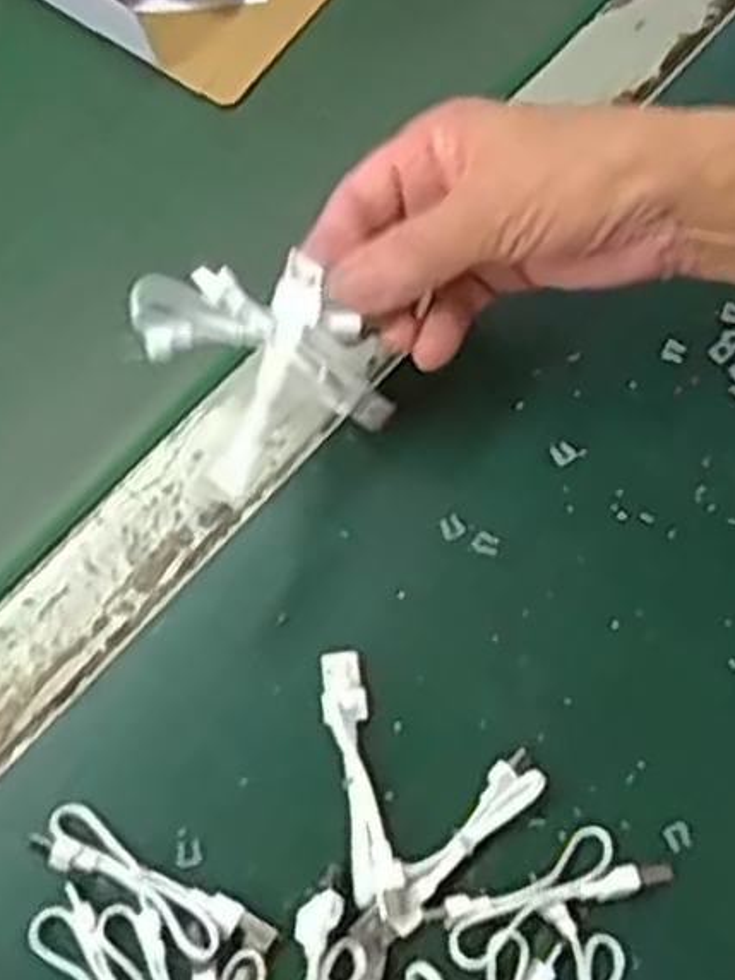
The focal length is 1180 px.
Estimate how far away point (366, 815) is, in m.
0.38
